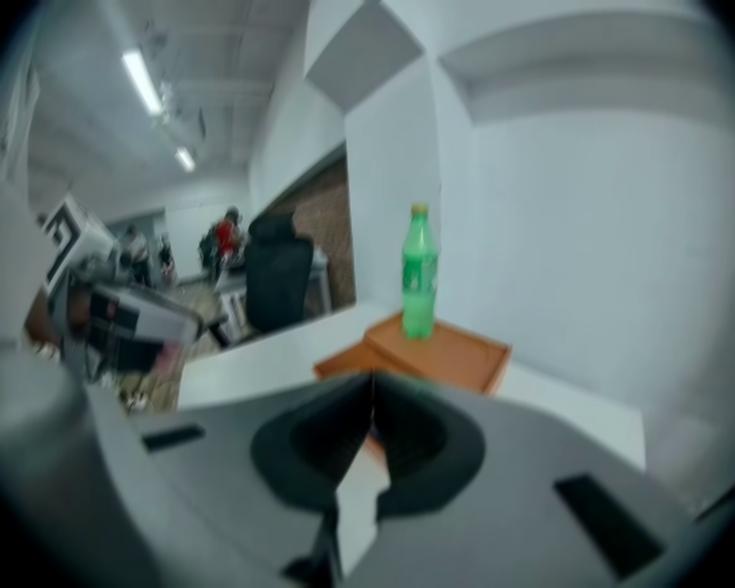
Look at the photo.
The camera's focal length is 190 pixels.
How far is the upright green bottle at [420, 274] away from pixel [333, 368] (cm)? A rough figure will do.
23 centimeters
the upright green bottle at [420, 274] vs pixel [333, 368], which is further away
Pixel [333, 368]
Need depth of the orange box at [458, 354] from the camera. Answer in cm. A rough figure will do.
30 centimeters
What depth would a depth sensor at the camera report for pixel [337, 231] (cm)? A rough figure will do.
119 centimeters
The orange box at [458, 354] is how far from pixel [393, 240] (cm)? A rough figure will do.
36 centimeters
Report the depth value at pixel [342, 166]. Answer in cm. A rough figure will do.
96 centimeters
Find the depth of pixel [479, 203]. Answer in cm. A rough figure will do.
46 centimeters
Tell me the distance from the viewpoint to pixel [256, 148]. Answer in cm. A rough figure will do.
239 centimeters
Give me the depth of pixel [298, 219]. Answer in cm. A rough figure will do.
178 centimeters
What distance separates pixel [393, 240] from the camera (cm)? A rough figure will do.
54 centimeters
